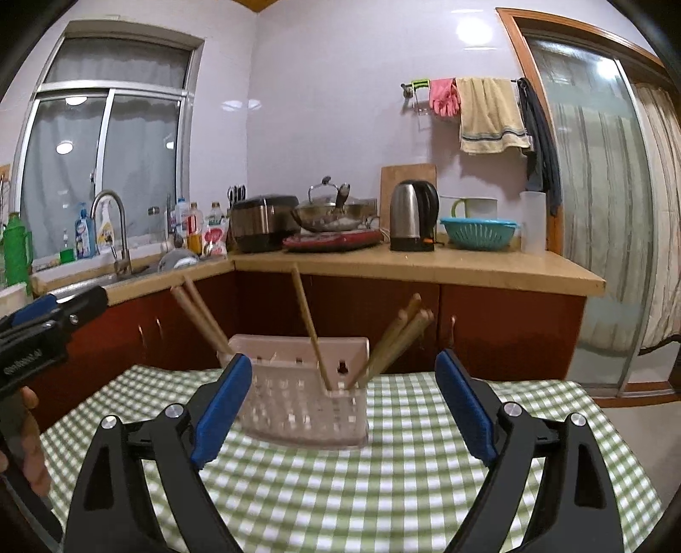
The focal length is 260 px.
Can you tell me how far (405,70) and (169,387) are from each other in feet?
4.96

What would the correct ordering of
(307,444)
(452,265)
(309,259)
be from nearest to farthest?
(307,444) → (452,265) → (309,259)

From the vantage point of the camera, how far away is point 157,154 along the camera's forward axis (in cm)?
113.4

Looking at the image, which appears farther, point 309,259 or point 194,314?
point 309,259

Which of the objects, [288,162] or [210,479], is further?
[288,162]

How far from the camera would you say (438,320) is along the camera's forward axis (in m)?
0.59

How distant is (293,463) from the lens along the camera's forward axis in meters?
0.28

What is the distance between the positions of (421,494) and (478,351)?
0.42 metres

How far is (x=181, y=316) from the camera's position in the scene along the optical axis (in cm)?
72.7

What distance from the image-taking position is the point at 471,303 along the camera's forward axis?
54.2 cm

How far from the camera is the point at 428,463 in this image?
0.27 m

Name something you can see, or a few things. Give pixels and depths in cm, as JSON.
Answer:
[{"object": "checked bench", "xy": [383, 489], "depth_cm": 23.4}, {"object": "utensil holder", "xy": [298, 400], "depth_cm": 28.4}]

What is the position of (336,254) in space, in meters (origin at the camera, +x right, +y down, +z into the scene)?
(-0.022, -0.103, 0.818)

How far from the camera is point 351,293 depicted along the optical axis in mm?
694

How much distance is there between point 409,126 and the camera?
3.300ft

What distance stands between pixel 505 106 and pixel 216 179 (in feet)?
5.14

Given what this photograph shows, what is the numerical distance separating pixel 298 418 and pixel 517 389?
387 mm

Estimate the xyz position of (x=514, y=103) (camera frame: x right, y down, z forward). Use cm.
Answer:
(68.6, -73.5, 67.2)
